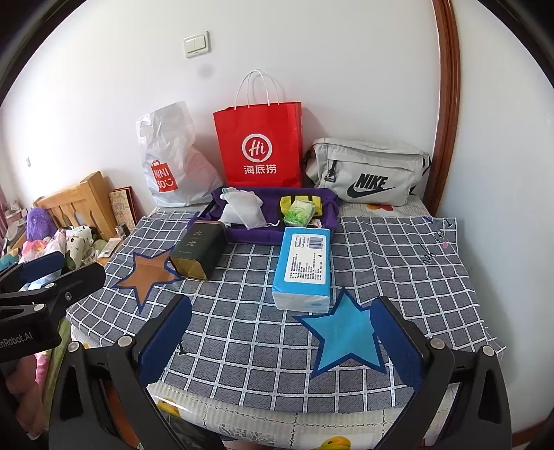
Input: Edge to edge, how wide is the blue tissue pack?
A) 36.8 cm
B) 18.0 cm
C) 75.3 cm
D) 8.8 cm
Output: D
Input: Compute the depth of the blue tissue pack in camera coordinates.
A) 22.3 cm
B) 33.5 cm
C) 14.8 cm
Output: B
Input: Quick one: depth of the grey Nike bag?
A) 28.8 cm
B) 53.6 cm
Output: B
